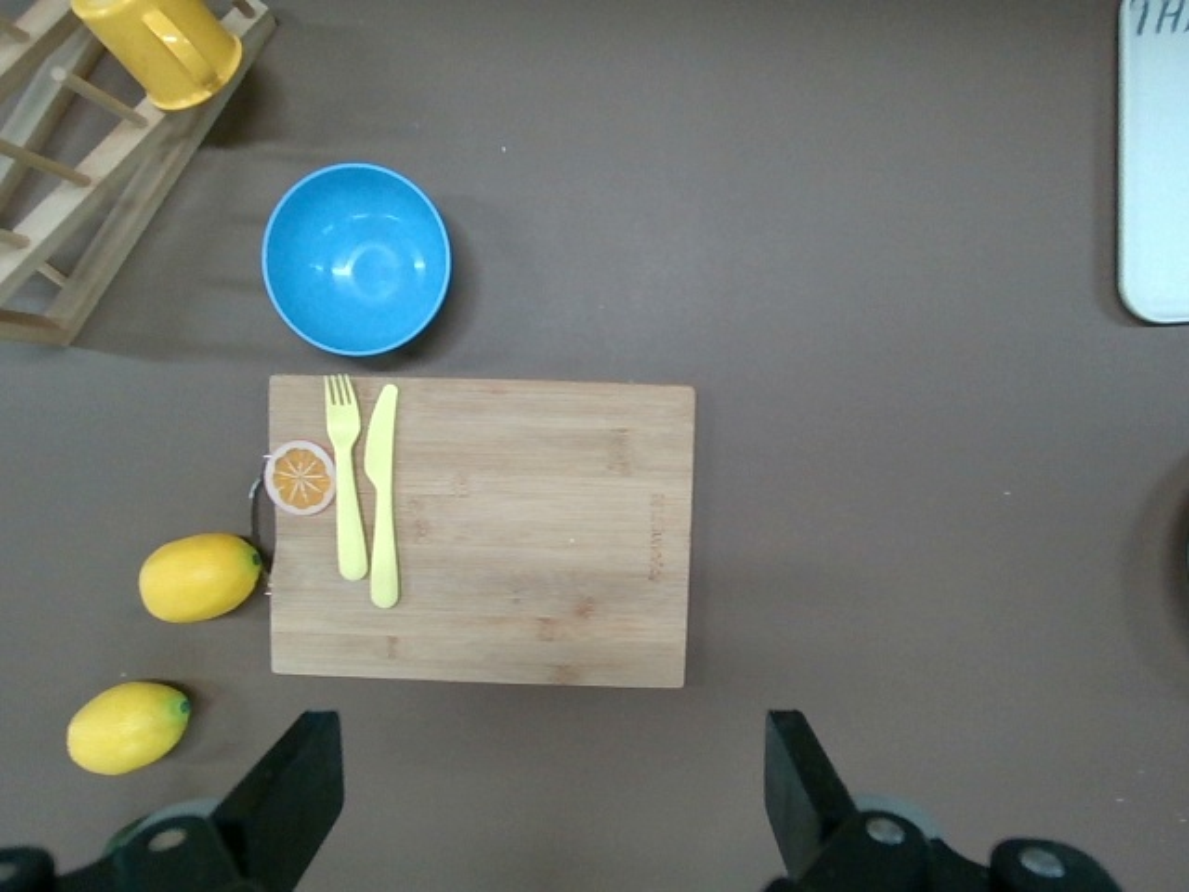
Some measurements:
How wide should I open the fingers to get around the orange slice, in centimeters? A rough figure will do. 6 centimeters
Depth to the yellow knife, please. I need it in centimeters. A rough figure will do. 55 centimeters
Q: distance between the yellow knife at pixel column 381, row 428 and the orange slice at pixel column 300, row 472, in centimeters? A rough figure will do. 7 centimeters
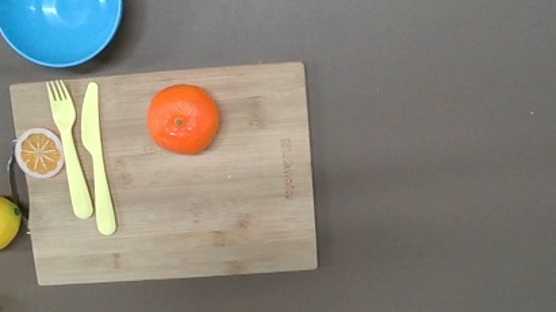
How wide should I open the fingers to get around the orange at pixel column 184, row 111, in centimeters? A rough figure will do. 7 centimeters
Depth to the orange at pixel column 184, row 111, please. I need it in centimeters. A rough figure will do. 53 centimeters
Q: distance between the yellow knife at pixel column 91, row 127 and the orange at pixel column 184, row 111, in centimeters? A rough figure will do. 13 centimeters
